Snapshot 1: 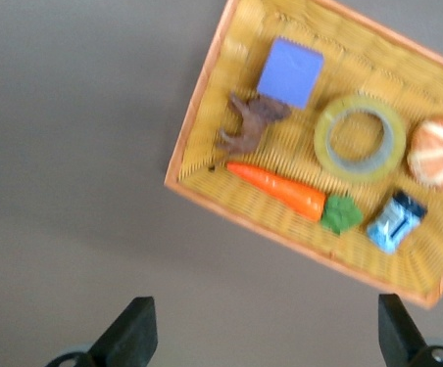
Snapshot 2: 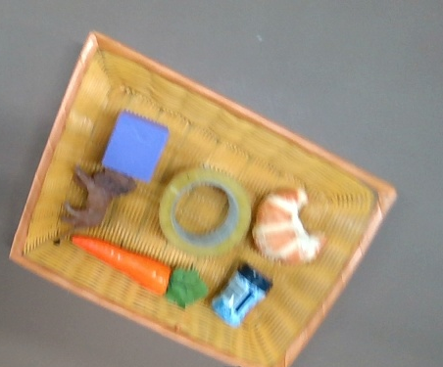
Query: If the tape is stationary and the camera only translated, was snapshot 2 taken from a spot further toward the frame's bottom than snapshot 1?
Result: No
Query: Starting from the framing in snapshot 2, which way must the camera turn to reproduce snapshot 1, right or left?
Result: Left
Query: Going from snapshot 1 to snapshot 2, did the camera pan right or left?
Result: Right
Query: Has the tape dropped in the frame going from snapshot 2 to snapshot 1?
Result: No
